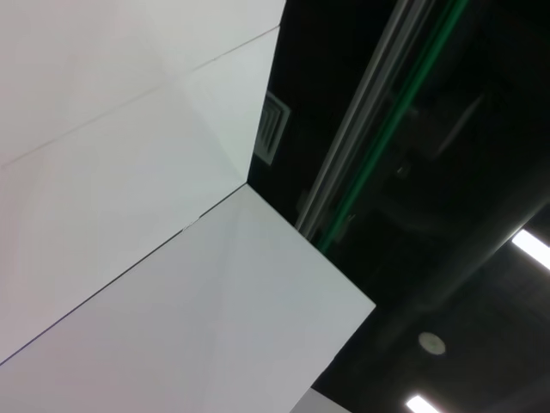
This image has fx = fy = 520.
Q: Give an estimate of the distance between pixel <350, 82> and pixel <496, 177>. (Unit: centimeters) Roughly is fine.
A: They're about 81 centimeters apart.
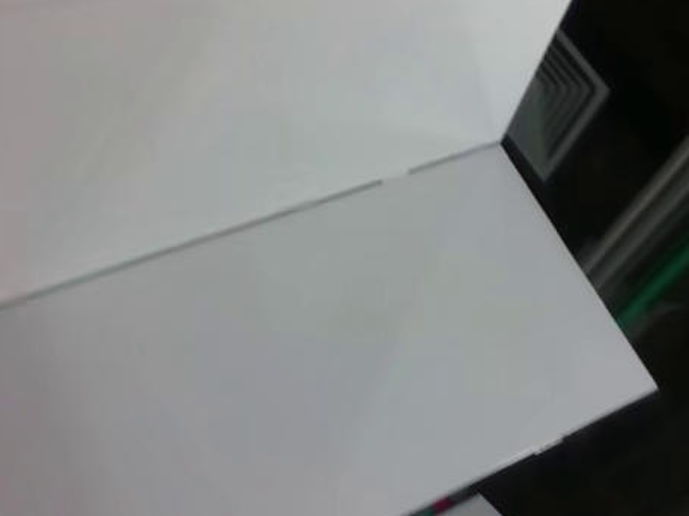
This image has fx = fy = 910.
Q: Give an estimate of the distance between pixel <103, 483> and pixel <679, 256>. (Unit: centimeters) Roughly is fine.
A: They're about 224 centimeters apart.
